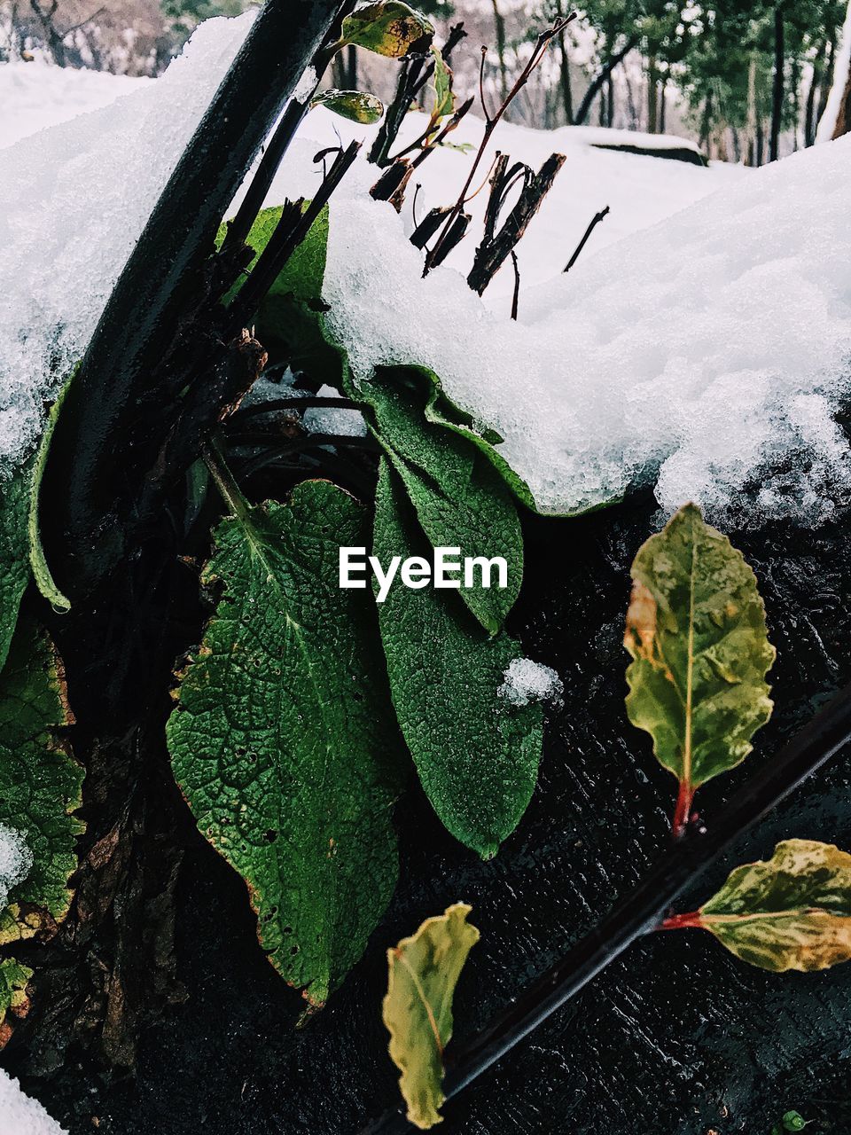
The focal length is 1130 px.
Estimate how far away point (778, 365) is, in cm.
32.9
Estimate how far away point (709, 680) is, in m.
0.23
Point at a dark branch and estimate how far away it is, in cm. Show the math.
Position in the image: (587, 236)
Edge pixels: (566, 270), (607, 206)
Apparent size = √((607 − 566)² + (270 − 206)²) = 76 px
Real size ≈ 3.0 cm
Depth = focal length × real size ÷ apparent size = 1130 × 3.0 ÷ 76 = 44.6 cm
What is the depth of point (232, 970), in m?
0.33
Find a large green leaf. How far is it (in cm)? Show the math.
Position in the image: (295, 736)
Edge pixels: (277, 504), (318, 1004)
Apparent size = √((318 − 277)² + (1004 − 504)²) = 502 px
Real size ≈ 13.9 cm
Depth = focal length × real size ÷ apparent size = 1130 × 13.9 ÷ 502 = 31.3 cm
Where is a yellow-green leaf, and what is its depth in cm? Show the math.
Position in the image: (697, 652)
Edge pixels: (681, 831), (690, 504)
Apparent size = √((690 − 681)² + (831 − 504)²) = 327 px
Real size ≈ 6.5 cm
Depth = focal length × real size ÷ apparent size = 1130 × 6.5 ÷ 327 = 22.5 cm
